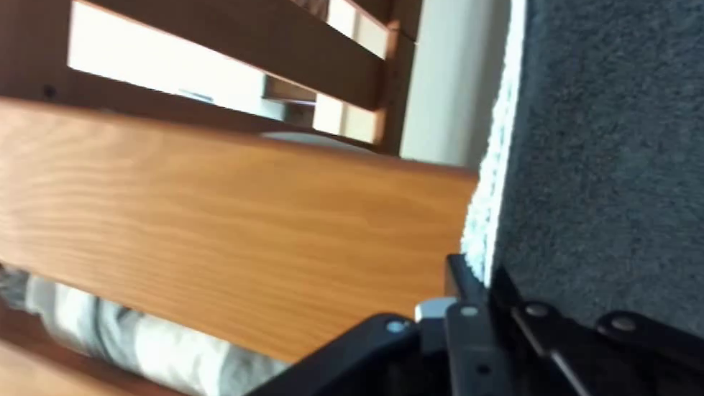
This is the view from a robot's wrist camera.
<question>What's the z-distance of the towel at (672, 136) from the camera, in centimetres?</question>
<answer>16.3</answer>
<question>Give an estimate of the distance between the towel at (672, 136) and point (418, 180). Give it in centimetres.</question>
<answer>13.9</answer>
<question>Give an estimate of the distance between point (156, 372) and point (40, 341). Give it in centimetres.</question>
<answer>13.4</answer>
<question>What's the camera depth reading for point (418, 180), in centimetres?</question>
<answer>28.5</answer>
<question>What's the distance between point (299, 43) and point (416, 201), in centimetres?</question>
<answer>79.0</answer>
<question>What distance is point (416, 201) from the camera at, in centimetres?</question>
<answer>28.5</answer>
